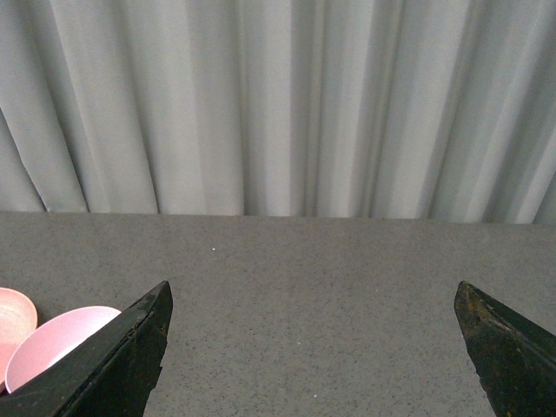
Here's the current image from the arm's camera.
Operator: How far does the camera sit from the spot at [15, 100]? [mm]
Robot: Approx. 565 millimetres
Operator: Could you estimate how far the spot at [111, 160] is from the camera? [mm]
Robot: Approx. 629 millimetres
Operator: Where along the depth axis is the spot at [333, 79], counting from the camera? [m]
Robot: Approx. 0.600 metres
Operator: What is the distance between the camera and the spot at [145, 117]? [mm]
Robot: Approx. 618 millimetres
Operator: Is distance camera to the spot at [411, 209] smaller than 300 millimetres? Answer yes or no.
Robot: No
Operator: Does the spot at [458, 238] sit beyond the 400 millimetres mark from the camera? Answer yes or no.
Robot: Yes
